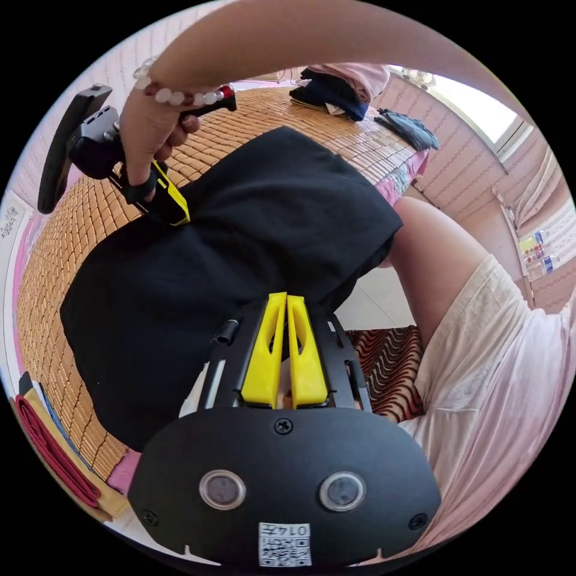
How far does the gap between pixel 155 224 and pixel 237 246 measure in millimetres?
120

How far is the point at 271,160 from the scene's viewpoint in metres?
0.212

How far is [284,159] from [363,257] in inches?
7.73

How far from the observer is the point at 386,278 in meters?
0.856

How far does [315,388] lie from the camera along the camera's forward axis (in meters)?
0.063

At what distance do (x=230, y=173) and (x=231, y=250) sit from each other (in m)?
0.126

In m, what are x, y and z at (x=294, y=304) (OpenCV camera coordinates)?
(0.002, 0.008, 0.113)

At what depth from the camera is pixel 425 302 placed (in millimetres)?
215

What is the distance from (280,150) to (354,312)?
71.3 cm

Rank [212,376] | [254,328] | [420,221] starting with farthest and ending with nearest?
[420,221], [254,328], [212,376]

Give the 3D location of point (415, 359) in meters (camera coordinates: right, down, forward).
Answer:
(0.186, 0.100, 0.200)

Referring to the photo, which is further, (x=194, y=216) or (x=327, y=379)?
(x=194, y=216)

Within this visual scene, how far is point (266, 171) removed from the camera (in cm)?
20.5

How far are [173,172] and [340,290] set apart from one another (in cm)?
34.4

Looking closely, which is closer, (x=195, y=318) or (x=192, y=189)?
(x=195, y=318)

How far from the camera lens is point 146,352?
12.3 centimetres

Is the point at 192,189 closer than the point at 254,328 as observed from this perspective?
No

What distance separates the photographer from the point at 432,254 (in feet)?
0.686

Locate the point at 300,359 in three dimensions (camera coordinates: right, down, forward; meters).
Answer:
(0.005, 0.031, 0.075)

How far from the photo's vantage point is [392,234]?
0.676ft

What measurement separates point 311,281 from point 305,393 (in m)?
0.124

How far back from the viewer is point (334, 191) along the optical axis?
202mm

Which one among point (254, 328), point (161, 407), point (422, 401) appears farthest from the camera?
point (422, 401)
